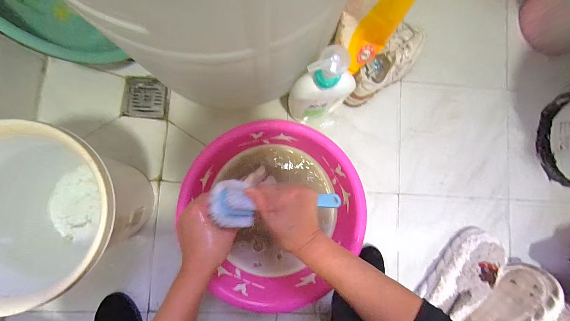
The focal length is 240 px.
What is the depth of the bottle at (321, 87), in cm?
50.4
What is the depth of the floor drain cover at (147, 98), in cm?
61.5
